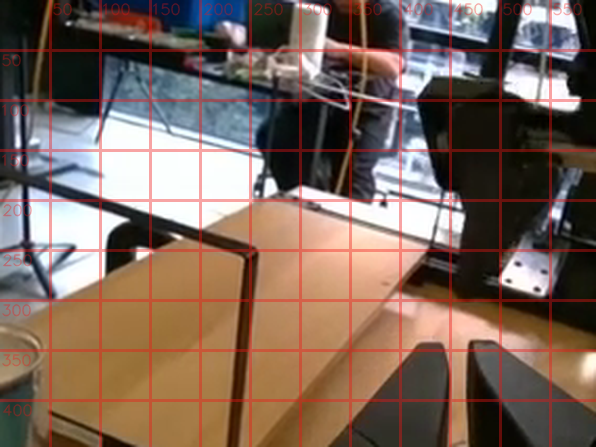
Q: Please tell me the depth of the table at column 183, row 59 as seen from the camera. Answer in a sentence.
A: Along the camera's viewing axis, the table at column 183, row 59 is 2.26 m out.
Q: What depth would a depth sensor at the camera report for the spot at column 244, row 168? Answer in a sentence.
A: Along the camera's viewing axis, the spot at column 244, row 168 is 3.62 m out.
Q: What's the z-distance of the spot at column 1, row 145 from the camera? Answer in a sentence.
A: The camera sees the spot at column 1, row 145 at a depth of 2.74 m.
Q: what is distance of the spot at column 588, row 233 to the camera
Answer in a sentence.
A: The spot at column 588, row 233 appears at a camera distance of 0.63 m.
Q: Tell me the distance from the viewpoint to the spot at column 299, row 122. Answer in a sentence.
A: The spot at column 299, row 122 lies at roughly 2.41 m from the camera.
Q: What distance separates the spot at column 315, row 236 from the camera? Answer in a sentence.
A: The spot at column 315, row 236 is at a depth of 0.68 m.
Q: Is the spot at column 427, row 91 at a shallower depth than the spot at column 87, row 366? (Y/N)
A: Y
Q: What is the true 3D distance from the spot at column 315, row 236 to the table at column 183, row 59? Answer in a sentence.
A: The segment joining the spot at column 315, row 236 and the table at column 183, row 59 has a length of 1.72 m.
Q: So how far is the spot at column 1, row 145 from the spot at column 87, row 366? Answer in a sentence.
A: The Euclidean distance from the spot at column 1, row 145 to the spot at column 87, row 366 measures 2.54 m.
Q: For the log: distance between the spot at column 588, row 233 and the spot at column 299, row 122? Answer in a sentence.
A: The estimated distance from the spot at column 299, row 122 to the spot at column 588, row 233 is 1.83 m.
